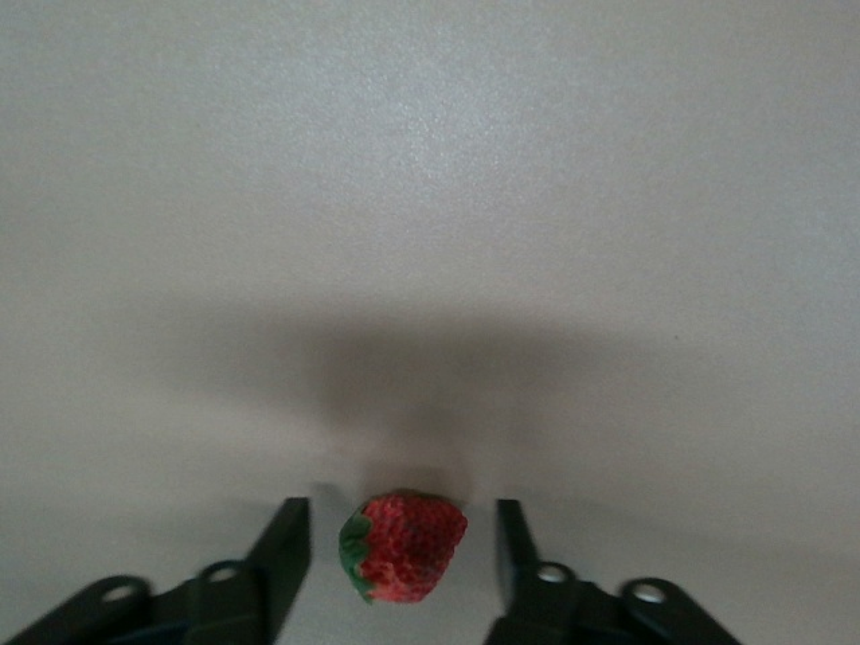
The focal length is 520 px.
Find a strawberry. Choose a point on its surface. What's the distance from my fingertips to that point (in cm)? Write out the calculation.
Where the fingertips would meet: pixel (401, 525), depth ≈ 16.4 cm
Strawberry: pixel (401, 538), depth ≈ 14.8 cm
Forward = object depth - fingertip depth = 14.8 - 16.4 = -1.6 cm
Right of the fingertips ≈ 0.1 cm
Down from the fingertips ≈ -0.2 cm
Straight-line distance = √(forward² + right² + down²) = √((-1.6)² + 0.1² + (-0.2)²) = 1.6 cm
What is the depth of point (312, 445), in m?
0.166
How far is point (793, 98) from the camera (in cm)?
14.9
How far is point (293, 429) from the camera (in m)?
0.165
